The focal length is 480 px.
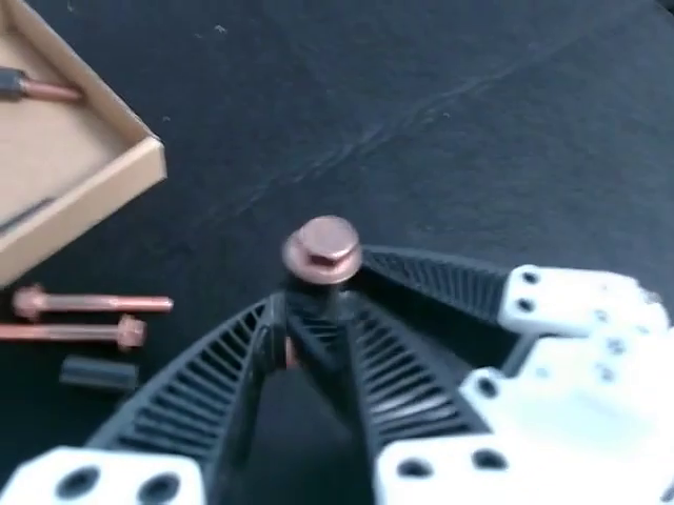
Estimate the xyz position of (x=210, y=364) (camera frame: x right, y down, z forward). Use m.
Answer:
(-0.025, 0.026, 0.104)

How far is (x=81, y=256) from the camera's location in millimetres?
255

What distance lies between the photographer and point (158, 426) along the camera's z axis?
3.30 inches

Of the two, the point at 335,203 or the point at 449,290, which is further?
the point at 335,203

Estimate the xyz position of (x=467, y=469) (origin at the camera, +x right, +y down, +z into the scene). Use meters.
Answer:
(0.021, 0.034, 0.072)

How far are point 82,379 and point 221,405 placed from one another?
17.6 cm

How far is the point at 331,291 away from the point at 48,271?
0.189 m

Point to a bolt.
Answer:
(321,251)

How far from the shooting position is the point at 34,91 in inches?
10.36

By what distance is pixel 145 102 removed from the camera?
0.967 feet

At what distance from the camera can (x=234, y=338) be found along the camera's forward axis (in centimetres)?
11.2

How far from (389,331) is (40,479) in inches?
2.69

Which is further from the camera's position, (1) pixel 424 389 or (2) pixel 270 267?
(2) pixel 270 267

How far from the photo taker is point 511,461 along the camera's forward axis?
0.073 meters

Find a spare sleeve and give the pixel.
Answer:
(98,372)

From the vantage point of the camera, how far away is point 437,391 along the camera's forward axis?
89 mm

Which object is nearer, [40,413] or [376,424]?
[376,424]

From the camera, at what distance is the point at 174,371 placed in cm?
9.8

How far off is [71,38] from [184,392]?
0.936 feet
